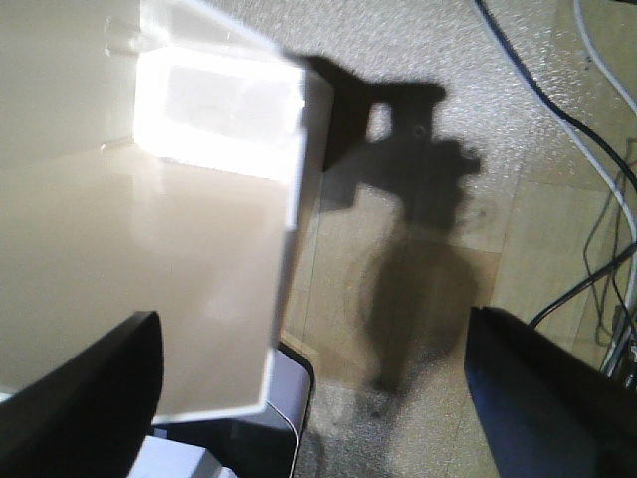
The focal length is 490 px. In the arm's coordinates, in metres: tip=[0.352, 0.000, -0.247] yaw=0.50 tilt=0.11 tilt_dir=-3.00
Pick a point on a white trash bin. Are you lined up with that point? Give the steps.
White trash bin: at (170, 259)
Where the gripper would land: (361, 111)
Error right in the picture ≈ -0.136 m
Error up in the picture ≈ -0.083 m
Picture right, in the arm's axes = (cos(yaw), sin(yaw)) = (cos(0.50), sin(0.50)) = (0.878, 0.479)
Picture up, in the arm's axes = (-sin(yaw), cos(yaw)) = (-0.479, 0.878)
Move = error right · picture right + error up · picture up = -0.136 · (0.878, 0.479) + (-0.083) · (-0.479, 0.878) = (-0.080, -0.138) m
Goal = tip + move = (0.352, 0.000) + (-0.080, -0.138) = (0.272, -0.138) m
Distance to move = √((-0.080)² + (-0.138)²) = 0.160 m
Lined up (within 0.02 m)? 0.160 ≥ 0.02, so no
